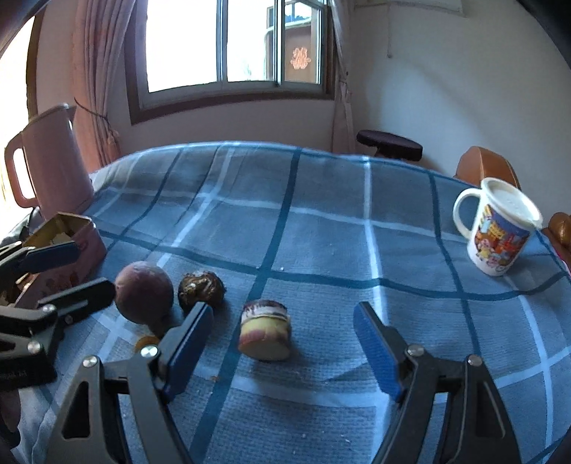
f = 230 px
Report the depth value at the surface at (146, 122). Measure in centimeters.
Answer:
90.3cm
By what amount is the surface at (337, 126) deeper than the surface at (239, 89) (centimeters)?
Answer:
84.9cm
What's the camera's distance to the surface at (428, 313) (centimeters)?
Answer:
16.0cm
Does the camera see the surface at (376, 421) at a greater distance than the surface at (425, 204)? Return a boolean.
Answer:
False
If I'm looking through this camera, how far away is the surface at (149, 179) (centimeters)?
Answer:
33.4cm
distance from the surface at (146, 122) to the surface at (337, 126) (centimeters)?
Answer:
184.8cm
